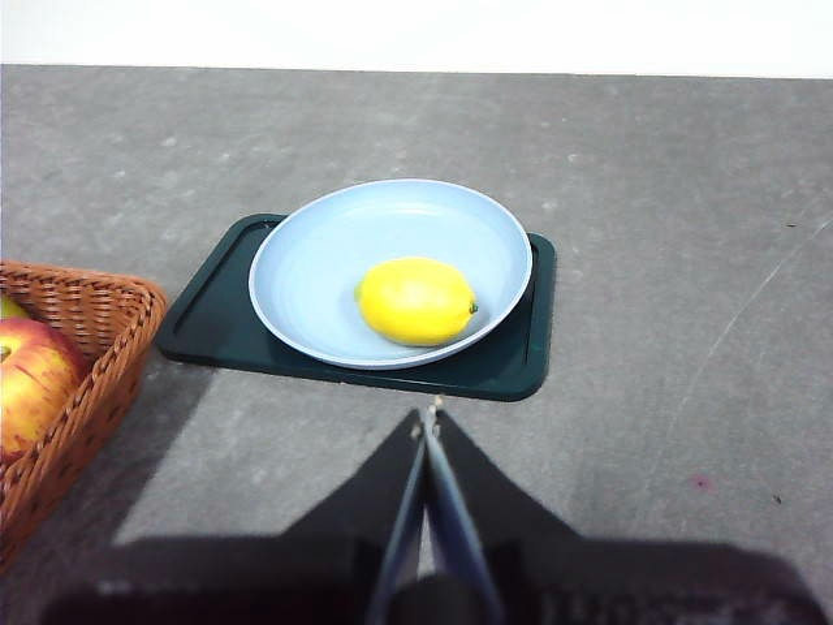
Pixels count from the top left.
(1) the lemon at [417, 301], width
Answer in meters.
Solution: Probably around 0.073 m.
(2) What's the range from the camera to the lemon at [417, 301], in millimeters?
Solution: It's roughly 348 mm from the lens.
